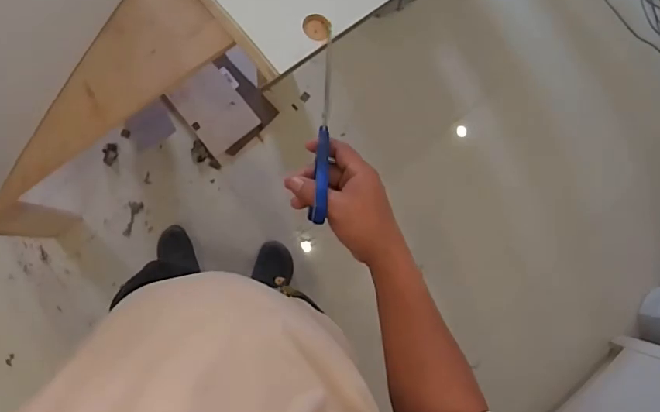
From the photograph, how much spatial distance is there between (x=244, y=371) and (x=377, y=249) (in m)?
0.194

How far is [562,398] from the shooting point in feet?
5.414

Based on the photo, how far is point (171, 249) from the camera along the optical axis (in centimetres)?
125.6

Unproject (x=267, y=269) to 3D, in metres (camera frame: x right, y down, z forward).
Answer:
(-0.172, 0.176, 1.315)

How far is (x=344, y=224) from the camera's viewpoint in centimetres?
46.3

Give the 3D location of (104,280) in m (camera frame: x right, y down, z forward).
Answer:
(-0.657, 0.225, 1.287)

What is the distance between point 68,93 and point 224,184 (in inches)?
31.48

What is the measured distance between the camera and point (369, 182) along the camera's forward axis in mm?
476

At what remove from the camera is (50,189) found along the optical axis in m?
1.237

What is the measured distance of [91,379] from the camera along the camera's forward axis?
26.4 cm

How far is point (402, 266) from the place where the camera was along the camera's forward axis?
452mm

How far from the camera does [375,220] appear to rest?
1.492 feet

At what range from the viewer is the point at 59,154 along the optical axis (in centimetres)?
54.4

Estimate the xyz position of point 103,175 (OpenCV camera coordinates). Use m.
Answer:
(-0.656, -0.093, 1.280)
